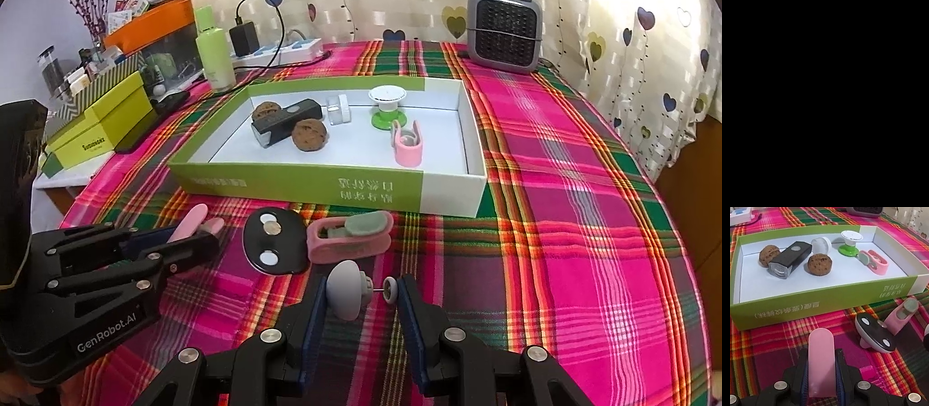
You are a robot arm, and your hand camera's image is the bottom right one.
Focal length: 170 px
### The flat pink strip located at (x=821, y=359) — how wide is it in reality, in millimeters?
approximately 17 mm

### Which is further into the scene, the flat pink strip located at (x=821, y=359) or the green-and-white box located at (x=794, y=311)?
the green-and-white box

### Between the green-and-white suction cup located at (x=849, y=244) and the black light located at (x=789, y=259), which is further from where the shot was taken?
the green-and-white suction cup

